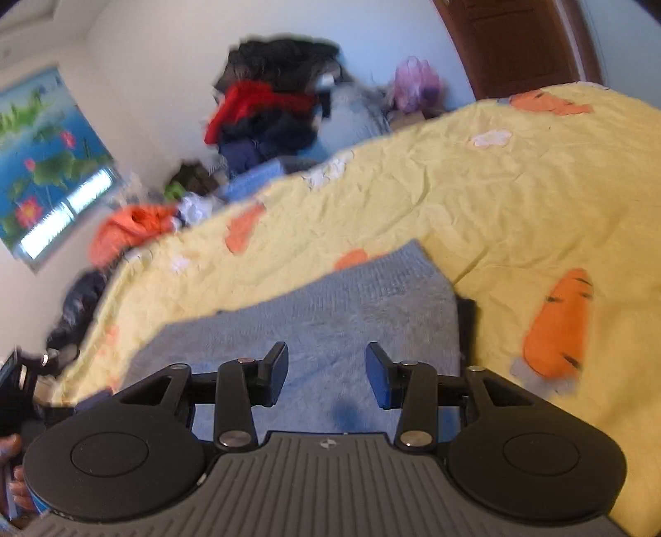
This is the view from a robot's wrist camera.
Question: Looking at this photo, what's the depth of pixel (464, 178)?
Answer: Close to 31.6 centimeters.

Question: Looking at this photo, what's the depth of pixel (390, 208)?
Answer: Close to 35.5 centimeters.

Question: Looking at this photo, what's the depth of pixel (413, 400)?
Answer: Close to 7.4 centimeters.

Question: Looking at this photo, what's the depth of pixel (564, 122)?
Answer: Close to 28.2 centimeters.

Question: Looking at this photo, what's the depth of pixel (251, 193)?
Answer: Close to 81.0 centimeters.

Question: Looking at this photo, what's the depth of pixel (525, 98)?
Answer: Close to 38.9 centimeters.

